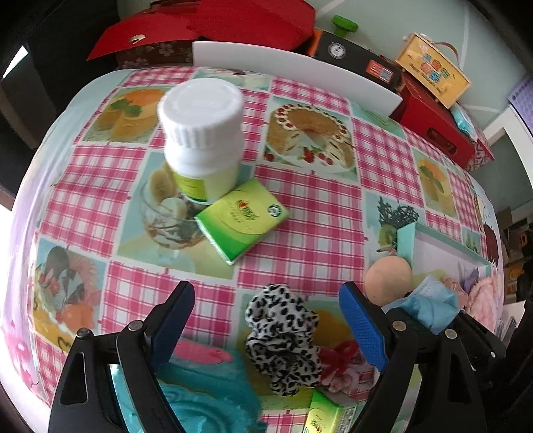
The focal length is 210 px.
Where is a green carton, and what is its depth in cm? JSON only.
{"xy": [243, 220], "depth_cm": 15.8}
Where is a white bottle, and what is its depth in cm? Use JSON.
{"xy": [203, 140], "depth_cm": 9.8}
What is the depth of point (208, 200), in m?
0.165
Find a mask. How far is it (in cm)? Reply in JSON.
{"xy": [430, 306], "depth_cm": 9.4}
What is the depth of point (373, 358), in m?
0.066
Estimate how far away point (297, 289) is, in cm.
17.0
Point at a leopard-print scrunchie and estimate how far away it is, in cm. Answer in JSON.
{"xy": [283, 333], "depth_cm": 12.8}
